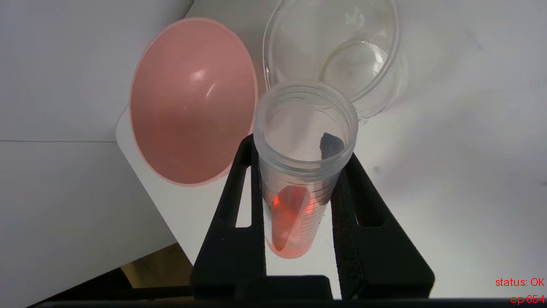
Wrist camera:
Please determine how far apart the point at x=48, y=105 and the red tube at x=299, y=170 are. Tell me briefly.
~34.8 cm
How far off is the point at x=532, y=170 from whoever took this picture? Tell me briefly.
That's 19.9 cm.
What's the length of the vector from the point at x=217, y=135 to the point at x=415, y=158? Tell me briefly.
Just about 20.2 cm.
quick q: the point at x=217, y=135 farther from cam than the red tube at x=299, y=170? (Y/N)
Y
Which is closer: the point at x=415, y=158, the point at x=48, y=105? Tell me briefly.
The point at x=415, y=158 is closer.
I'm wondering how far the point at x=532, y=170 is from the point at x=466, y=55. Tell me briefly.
My estimate is 9.7 cm.
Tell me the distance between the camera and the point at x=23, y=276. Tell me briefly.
I'd say 47.1 cm.
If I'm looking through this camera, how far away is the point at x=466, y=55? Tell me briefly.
21.4 cm from the camera.
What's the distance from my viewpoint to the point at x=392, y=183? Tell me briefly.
Somewhere near 24.1 cm.
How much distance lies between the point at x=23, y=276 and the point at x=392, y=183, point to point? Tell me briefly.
Just about 60.9 cm.
